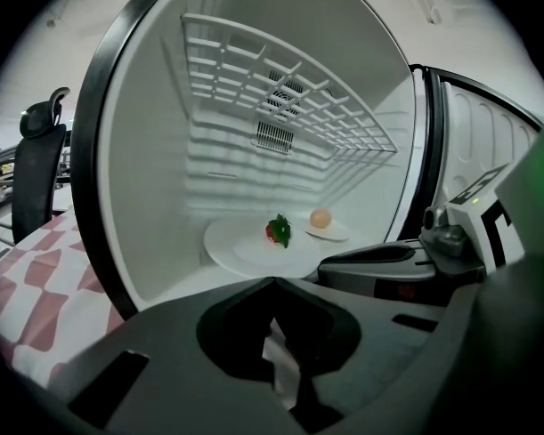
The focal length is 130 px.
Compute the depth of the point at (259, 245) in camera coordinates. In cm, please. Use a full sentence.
The point at (259, 245) sits 16.4 centimeters from the camera.
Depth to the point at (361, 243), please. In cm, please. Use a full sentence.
The distance from the camera to the point at (361, 243) is 24.4 centimeters.
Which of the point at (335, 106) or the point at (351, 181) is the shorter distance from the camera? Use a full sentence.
Between the point at (335, 106) and the point at (351, 181), the one that comes first in depth is the point at (335, 106).
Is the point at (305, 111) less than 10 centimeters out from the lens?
No
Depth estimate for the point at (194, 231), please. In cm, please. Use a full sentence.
In camera coordinates, the point at (194, 231) has a depth of 17.2 centimeters.
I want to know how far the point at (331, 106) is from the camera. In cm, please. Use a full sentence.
The point at (331, 106) is at a depth of 13.4 centimeters.
